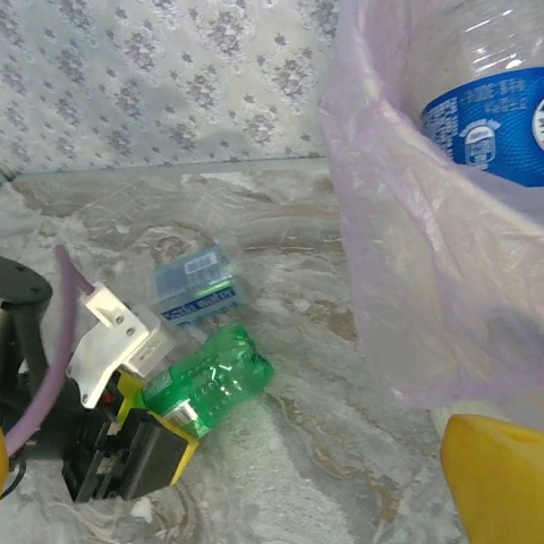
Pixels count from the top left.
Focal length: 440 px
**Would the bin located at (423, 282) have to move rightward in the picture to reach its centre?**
no

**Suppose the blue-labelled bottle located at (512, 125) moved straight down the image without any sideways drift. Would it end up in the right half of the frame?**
yes

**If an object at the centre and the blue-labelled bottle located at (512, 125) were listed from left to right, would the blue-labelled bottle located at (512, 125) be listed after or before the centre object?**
after

